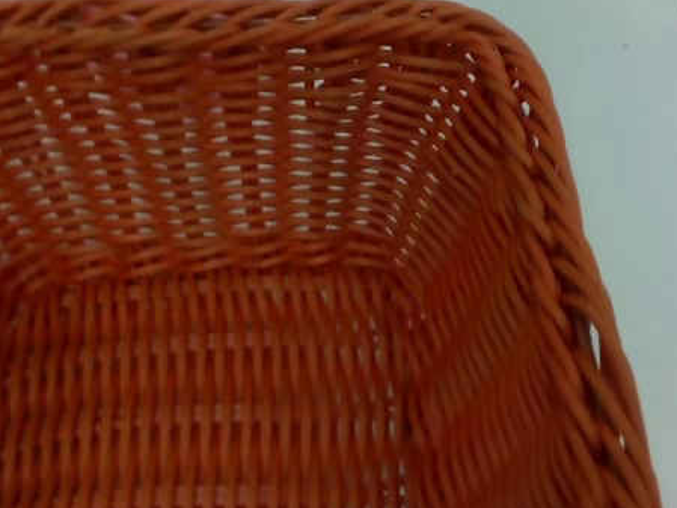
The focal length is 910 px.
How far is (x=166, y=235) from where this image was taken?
34.1cm

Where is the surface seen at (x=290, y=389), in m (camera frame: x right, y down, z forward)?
(-0.017, 0.049, 0.331)

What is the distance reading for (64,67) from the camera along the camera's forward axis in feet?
0.889

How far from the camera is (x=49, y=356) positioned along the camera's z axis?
0.334 meters

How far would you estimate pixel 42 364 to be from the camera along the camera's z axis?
333 millimetres

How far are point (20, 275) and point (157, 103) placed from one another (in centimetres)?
9.8

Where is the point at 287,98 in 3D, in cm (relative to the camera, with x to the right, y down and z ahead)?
(-1.6, -4.9, 28.9)

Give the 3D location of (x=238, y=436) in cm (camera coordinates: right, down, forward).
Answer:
(-3.4, 6.3, 32.0)

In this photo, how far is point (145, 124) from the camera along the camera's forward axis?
11.51 inches

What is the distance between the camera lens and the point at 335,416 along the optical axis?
1.072 feet

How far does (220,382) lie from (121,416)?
0.115 feet

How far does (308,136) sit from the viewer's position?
0.305 metres

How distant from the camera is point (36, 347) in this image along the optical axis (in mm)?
335

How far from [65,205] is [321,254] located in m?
0.097

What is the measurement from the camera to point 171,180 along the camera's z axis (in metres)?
0.316

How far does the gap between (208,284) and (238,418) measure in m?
0.057

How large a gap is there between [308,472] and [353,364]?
4.5 centimetres
